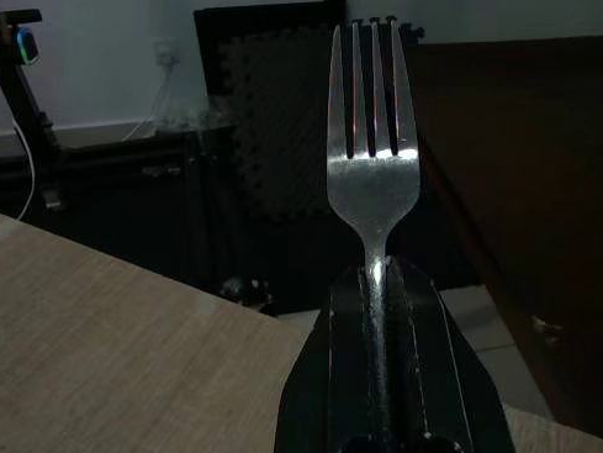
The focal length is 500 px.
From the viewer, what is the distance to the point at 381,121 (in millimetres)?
123

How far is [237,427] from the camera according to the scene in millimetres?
264

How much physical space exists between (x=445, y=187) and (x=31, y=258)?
1.116 ft

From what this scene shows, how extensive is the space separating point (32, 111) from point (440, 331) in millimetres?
1391

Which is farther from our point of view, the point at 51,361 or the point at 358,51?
the point at 51,361

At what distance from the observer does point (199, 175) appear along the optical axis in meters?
1.280

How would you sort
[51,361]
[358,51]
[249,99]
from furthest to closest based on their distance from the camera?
[249,99]
[51,361]
[358,51]

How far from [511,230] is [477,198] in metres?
0.044

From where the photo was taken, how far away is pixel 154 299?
0.340 m

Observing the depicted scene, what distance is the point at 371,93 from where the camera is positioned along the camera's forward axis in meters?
0.127

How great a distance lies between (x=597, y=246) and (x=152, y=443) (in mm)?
327

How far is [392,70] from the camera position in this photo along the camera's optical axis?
0.128 meters

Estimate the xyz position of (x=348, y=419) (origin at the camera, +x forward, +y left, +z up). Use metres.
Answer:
(0.067, -0.006, -0.025)

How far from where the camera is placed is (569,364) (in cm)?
29.4

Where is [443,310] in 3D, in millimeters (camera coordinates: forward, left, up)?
(83, -24, -14)

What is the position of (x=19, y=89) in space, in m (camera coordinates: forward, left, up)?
(1.212, 0.655, 0.320)

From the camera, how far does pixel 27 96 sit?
123.8 centimetres

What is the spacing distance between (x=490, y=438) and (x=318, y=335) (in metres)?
0.031

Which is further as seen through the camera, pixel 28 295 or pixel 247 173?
pixel 247 173

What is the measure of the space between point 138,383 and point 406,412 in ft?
0.834

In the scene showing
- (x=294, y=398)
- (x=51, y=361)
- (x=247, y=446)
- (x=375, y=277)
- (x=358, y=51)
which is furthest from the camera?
(x=51, y=361)

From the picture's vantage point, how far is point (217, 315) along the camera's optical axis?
32.4 cm

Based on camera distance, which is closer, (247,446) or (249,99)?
(247,446)
